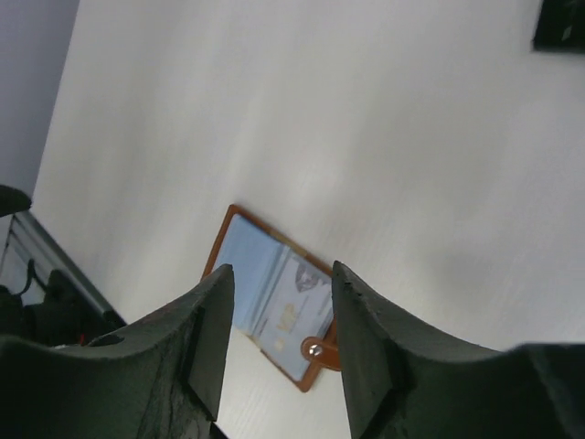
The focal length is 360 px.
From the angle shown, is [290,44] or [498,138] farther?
[290,44]

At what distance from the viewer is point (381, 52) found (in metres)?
0.280

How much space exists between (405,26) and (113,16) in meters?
0.441

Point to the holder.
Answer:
(265, 275)

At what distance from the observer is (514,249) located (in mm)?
225

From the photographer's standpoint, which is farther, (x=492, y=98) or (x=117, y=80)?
(x=117, y=80)

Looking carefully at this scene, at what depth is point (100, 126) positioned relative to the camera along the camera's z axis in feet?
1.689

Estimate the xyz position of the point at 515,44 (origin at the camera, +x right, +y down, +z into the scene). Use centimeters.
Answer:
(14.4, -11.5, 22.9)

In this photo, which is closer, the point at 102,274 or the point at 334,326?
the point at 334,326

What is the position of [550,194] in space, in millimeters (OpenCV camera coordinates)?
(157, -17, 215)

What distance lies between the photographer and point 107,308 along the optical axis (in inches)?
18.99

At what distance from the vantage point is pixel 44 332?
1.510ft

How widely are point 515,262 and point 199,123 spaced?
32.6cm

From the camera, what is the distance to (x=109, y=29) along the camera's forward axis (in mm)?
513

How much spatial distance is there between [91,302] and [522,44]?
0.549 m

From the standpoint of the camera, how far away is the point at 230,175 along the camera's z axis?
0.366m

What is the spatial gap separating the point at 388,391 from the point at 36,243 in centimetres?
70.7

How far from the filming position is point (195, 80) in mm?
402
